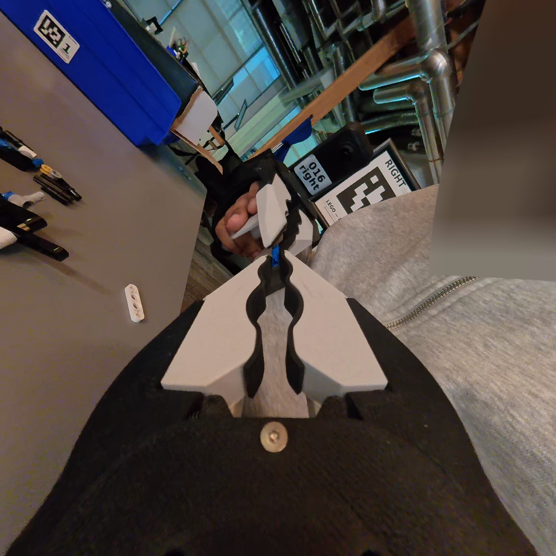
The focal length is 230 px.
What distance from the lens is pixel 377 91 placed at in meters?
2.716

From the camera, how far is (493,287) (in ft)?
0.596

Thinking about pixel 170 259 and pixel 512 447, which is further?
pixel 170 259

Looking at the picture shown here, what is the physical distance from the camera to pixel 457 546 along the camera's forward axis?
3.7 cm

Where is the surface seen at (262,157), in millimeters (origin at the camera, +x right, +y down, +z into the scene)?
(-159, -1234, 2387)

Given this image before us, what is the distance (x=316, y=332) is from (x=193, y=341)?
0.136 feet

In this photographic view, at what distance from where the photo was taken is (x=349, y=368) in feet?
0.227

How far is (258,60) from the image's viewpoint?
4.870 meters

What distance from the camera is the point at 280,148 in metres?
2.501

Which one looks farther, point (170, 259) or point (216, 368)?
point (170, 259)

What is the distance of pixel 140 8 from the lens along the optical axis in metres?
4.278

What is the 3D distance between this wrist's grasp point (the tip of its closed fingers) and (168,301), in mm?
115

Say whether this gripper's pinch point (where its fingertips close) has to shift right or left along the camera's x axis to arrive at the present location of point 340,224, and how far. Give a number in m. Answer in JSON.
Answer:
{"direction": "right", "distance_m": 0.091}

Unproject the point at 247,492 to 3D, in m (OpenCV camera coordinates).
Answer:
(-0.006, 0.039, 0.043)

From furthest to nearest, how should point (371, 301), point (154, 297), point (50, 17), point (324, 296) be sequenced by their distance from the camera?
point (50, 17)
point (371, 301)
point (154, 297)
point (324, 296)

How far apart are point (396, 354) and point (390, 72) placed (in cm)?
328.4

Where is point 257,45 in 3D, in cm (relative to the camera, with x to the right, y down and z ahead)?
(-41.3, -470.5, 472.3)

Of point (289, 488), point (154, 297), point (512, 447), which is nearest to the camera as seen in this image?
point (289, 488)

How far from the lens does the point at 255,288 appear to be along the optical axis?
0.101 m

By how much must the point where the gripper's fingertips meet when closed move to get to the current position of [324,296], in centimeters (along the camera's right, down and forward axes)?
(2.0, 2.2, -5.5)

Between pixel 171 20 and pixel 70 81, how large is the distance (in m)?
6.391

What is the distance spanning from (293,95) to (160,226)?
5379 mm

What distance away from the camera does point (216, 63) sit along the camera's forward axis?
4835mm

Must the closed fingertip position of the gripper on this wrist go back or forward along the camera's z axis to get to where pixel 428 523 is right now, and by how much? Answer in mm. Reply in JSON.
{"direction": "back", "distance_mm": 113}

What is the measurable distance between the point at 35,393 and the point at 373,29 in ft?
13.534

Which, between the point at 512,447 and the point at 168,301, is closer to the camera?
the point at 512,447

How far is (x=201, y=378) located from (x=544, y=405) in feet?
0.602
